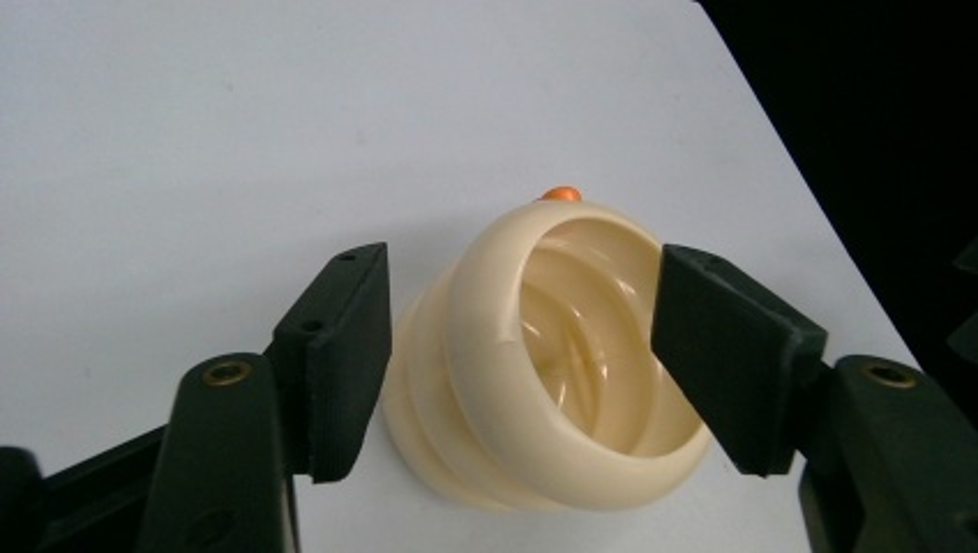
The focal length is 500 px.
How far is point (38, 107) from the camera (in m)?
0.193
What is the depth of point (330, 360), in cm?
7.2
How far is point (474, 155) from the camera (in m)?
0.289
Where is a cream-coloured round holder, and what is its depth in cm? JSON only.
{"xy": [540, 418], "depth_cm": 13.2}
